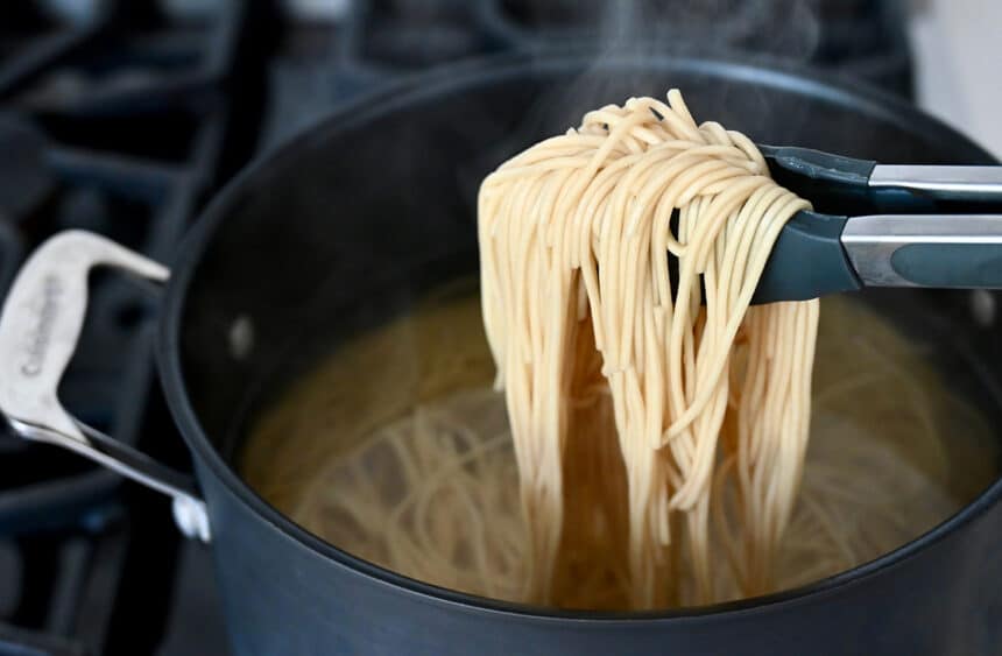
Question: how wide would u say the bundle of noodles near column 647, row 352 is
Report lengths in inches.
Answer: ~3.4 inches

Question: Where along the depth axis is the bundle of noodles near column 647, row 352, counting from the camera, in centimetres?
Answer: ~50.6 centimetres

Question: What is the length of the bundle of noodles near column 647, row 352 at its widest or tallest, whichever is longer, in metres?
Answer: ~0.135 metres

